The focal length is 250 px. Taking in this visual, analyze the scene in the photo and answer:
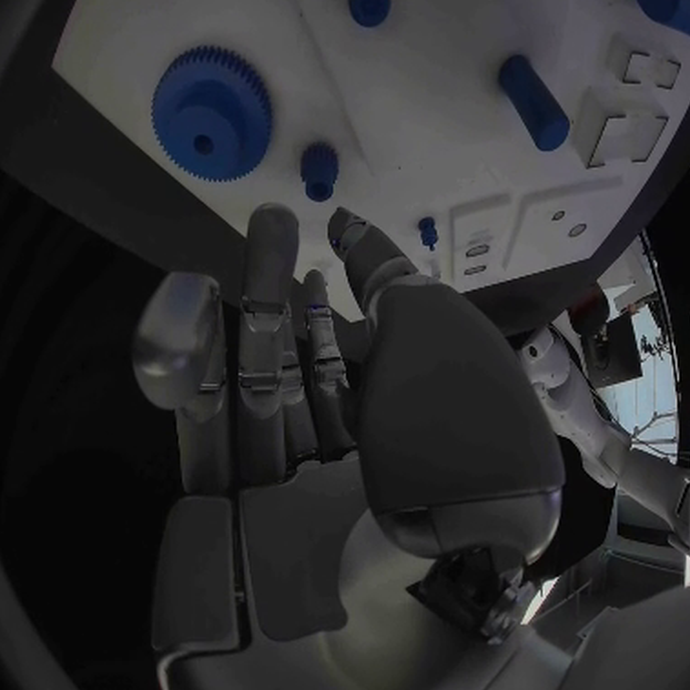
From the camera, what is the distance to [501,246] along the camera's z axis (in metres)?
0.211

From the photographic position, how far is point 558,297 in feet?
1.240

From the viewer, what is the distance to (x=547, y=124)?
0.181 feet

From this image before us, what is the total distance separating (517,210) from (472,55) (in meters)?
0.143

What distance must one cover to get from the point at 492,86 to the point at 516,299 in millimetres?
380

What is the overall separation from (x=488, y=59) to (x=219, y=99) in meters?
0.120

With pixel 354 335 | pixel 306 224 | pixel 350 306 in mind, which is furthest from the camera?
pixel 354 335

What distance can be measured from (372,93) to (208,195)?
0.123 m

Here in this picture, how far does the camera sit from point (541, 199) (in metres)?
0.146

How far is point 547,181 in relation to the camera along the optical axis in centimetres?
13.4

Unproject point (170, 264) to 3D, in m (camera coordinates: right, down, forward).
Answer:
(-0.179, -0.060, 0.208)

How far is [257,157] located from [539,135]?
0.133m

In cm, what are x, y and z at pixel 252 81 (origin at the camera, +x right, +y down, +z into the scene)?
(-4.4, -9.2, 7.8)

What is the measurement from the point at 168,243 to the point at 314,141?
15.6cm

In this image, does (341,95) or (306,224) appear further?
(306,224)

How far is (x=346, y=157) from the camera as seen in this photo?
0.424ft

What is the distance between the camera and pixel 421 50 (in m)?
0.065

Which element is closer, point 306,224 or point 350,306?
point 306,224

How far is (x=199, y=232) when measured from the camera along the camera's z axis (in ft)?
0.574

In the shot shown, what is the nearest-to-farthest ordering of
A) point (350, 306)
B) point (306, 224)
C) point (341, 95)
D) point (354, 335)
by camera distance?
point (341, 95), point (306, 224), point (350, 306), point (354, 335)

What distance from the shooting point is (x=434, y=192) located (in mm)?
156

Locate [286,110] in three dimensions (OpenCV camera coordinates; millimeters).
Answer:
(-32, -95, 100)

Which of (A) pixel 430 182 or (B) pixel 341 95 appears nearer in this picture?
(B) pixel 341 95
